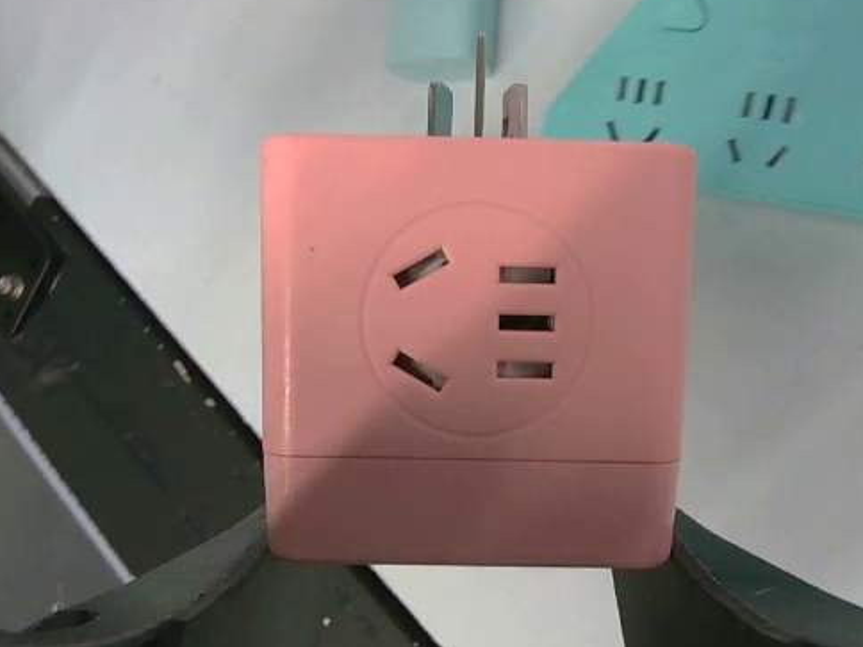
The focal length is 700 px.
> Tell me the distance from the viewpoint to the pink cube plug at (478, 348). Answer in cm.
9.4cm
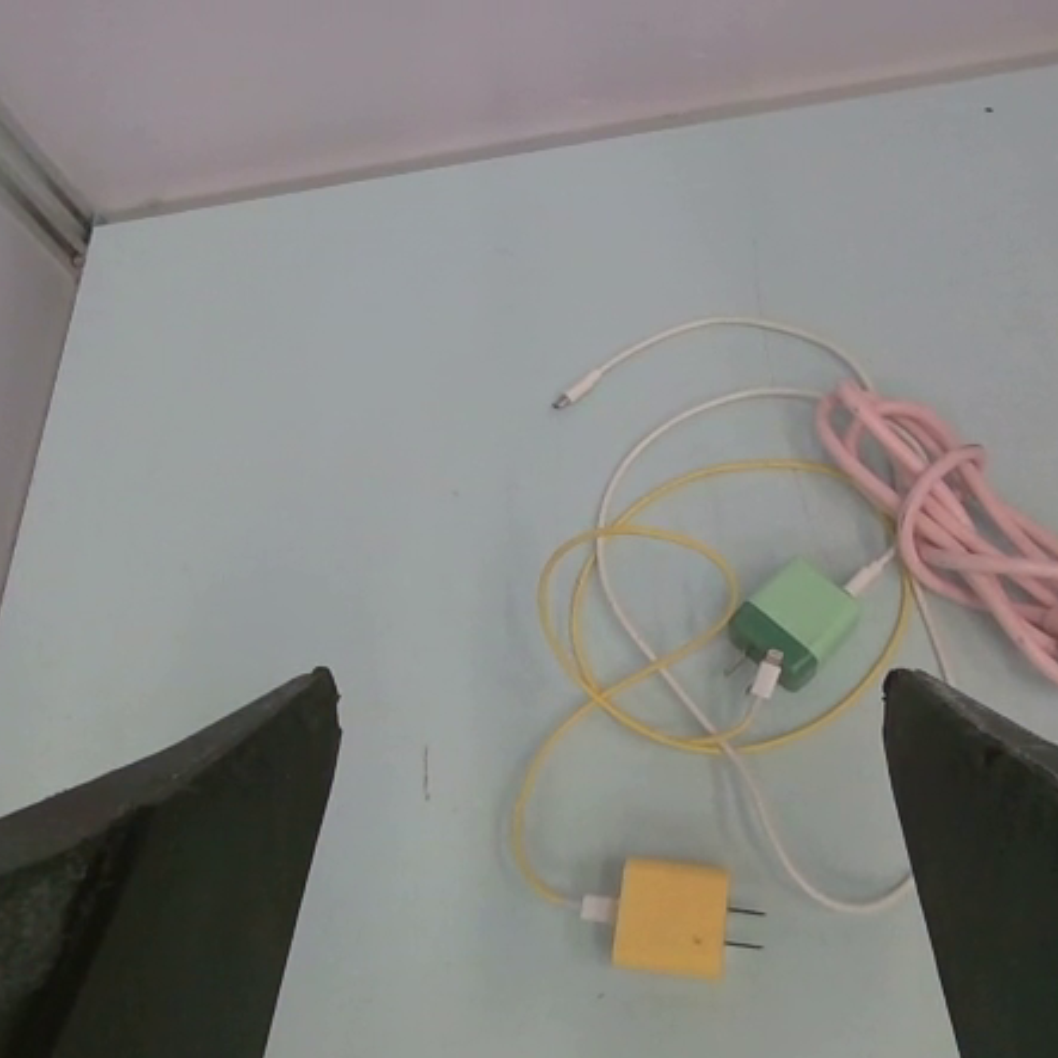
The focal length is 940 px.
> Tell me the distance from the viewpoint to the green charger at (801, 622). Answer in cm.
39.8cm
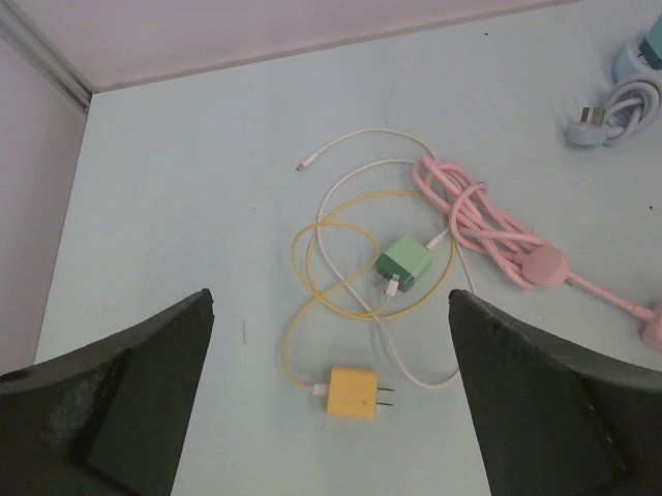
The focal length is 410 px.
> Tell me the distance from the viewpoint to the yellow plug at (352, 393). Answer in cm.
35.3cm
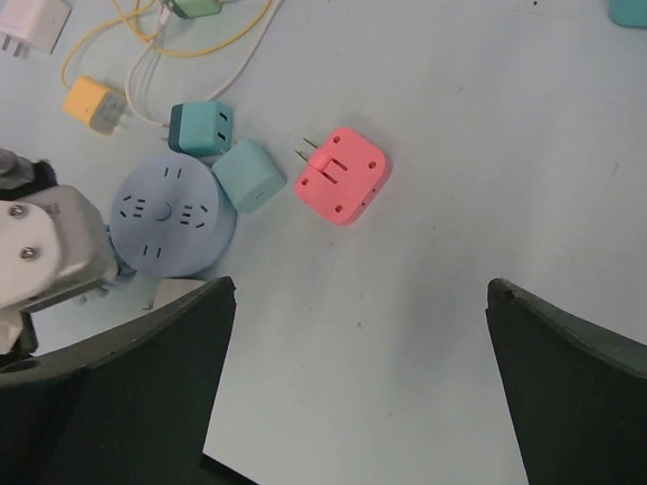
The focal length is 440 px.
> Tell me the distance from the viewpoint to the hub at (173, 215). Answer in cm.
34.2cm
